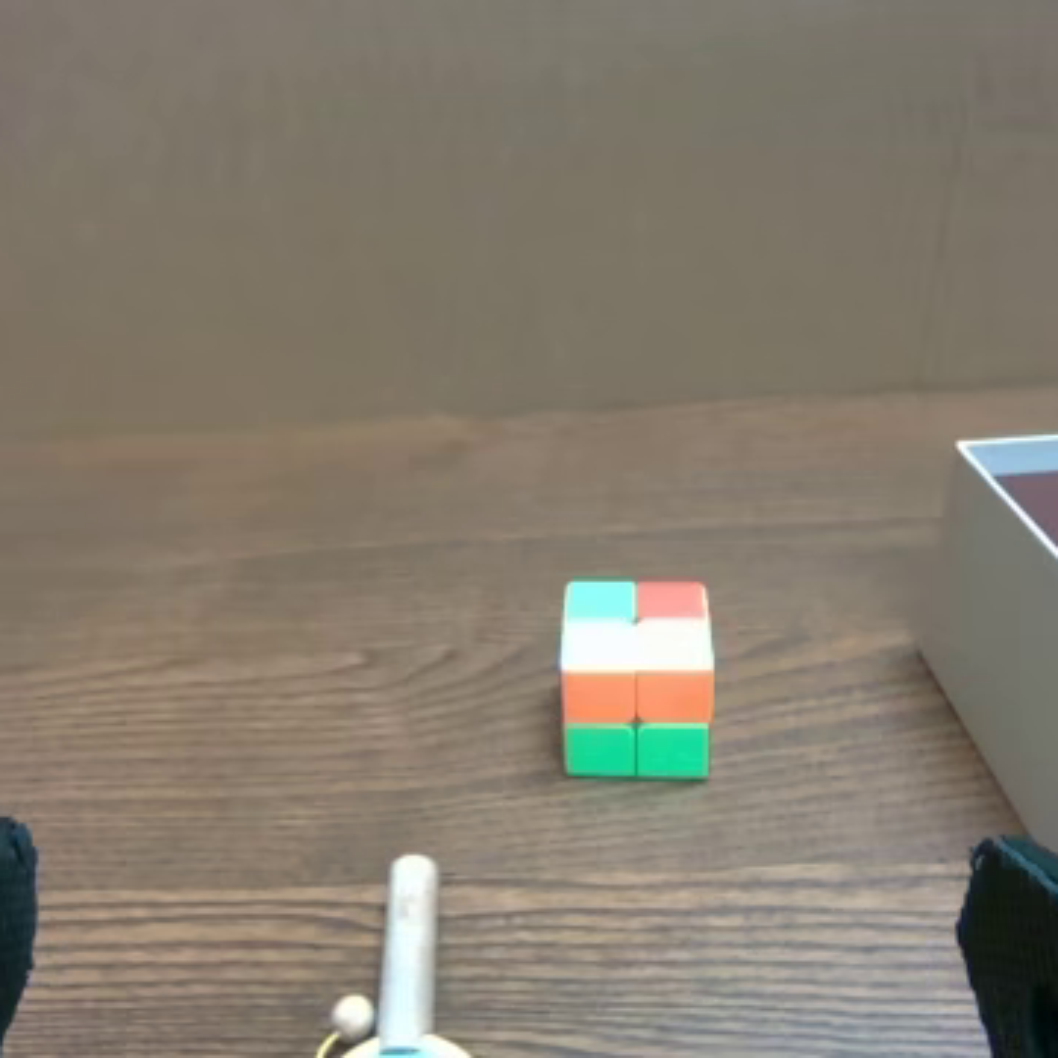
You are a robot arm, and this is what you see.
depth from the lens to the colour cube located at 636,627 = 12.6 in
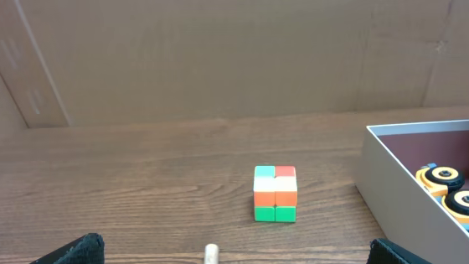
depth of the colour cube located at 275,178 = 12.6 in
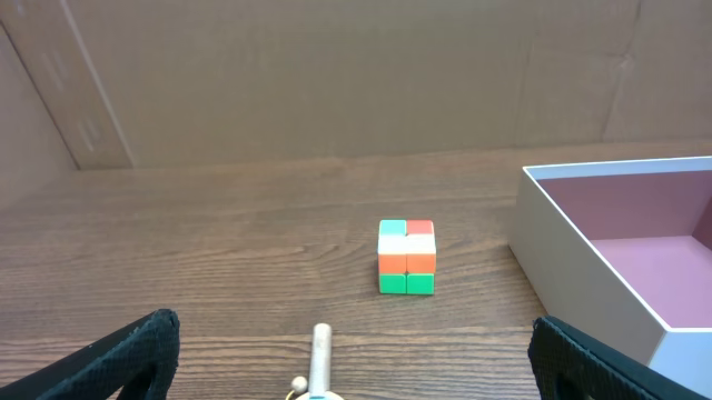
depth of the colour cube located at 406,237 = 12.7 in
